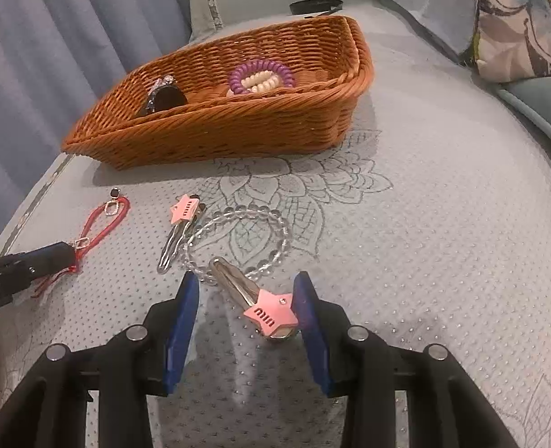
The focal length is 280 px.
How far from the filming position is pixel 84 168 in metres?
0.301

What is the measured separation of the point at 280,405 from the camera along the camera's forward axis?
0.101 m

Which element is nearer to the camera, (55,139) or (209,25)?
(55,139)

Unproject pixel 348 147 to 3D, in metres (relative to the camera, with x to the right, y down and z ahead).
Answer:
(0.055, -0.056, 0.197)

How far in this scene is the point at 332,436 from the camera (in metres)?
0.089

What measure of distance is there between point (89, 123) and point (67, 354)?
280 mm

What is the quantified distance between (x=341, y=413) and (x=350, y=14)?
2.615 feet

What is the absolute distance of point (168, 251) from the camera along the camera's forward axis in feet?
0.553

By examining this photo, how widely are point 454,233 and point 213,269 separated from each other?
0.138 metres

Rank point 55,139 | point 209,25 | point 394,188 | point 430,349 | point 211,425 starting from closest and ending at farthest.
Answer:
point 430,349
point 211,425
point 394,188
point 55,139
point 209,25

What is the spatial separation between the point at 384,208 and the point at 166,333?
134 mm

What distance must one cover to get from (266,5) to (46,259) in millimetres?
1071

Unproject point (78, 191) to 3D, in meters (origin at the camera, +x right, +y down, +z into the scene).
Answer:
(-0.229, -0.036, 0.264)

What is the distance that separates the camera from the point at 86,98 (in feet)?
1.841

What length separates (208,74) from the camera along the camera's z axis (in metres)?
0.301

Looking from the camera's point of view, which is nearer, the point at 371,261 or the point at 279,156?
the point at 371,261

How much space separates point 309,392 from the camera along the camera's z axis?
0.103m

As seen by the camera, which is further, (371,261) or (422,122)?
(422,122)

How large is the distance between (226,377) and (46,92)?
30.34 inches

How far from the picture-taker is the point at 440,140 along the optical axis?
0.186m

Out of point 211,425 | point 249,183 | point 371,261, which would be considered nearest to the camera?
point 211,425

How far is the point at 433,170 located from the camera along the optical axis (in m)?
0.168

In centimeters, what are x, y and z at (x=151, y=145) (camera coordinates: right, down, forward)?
(-9.9, -6.3, 20.2)
